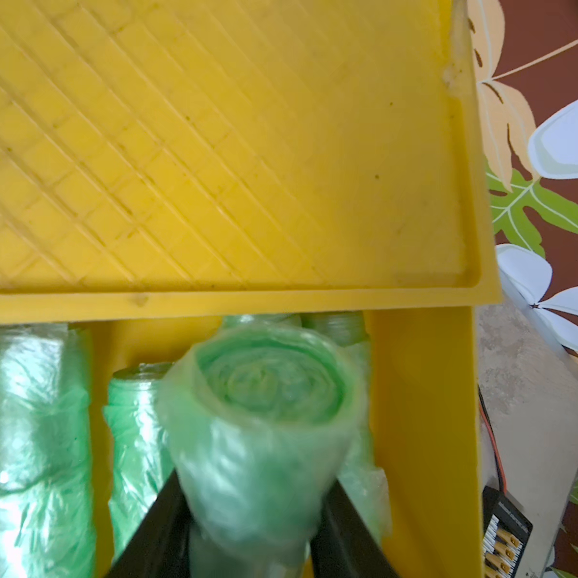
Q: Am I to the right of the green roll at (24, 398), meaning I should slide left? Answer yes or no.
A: Yes
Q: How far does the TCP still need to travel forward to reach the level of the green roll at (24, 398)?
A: 12 mm
